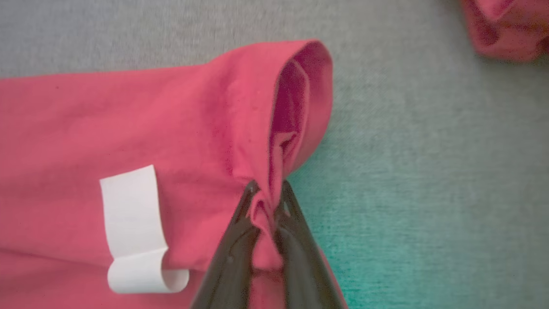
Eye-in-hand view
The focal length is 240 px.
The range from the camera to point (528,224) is 0.105 meters.
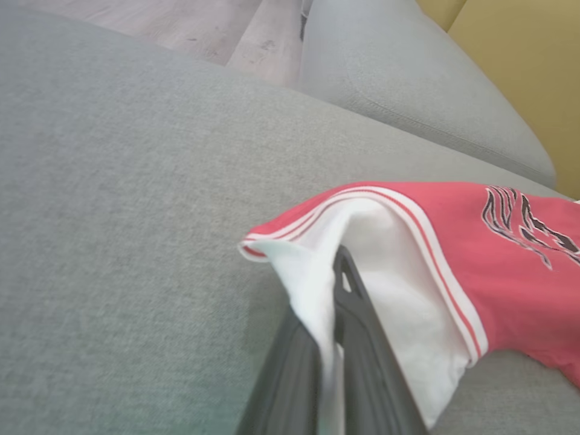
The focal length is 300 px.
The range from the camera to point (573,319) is 0.156 meters.
